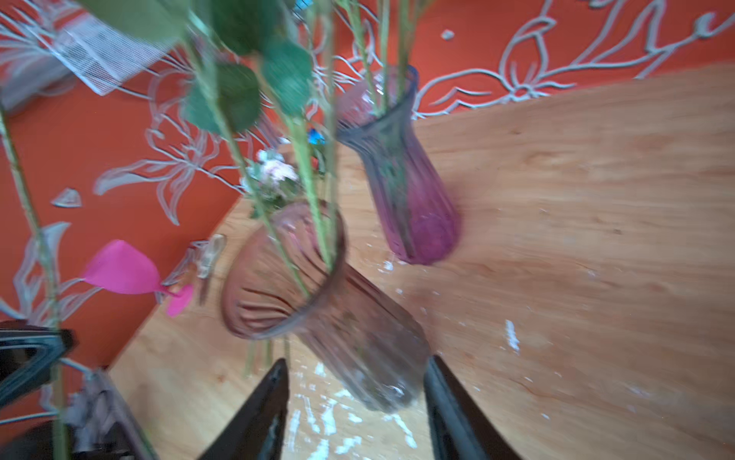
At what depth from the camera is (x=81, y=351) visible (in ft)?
1.84

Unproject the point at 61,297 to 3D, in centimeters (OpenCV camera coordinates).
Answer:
(-61.8, 14.2, 53.1)

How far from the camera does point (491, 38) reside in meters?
0.47

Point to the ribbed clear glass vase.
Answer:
(338, 319)

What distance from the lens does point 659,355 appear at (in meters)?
0.22

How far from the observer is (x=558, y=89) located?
46.8 cm

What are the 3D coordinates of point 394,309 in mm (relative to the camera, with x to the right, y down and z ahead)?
(33, 75, 243)

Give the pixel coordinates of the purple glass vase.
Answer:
(409, 199)

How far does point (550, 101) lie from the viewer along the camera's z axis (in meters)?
0.45

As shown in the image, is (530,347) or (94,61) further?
(94,61)

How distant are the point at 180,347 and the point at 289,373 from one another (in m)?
0.28

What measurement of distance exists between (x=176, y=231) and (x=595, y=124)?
920 mm

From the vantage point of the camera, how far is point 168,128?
0.67 m

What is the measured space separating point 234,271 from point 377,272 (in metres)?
0.25

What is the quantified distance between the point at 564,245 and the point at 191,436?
1.814 feet

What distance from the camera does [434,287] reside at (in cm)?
34.3

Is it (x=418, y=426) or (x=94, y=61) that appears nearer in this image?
(x=418, y=426)

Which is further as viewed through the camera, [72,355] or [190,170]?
[190,170]

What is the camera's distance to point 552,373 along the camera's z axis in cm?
24.1
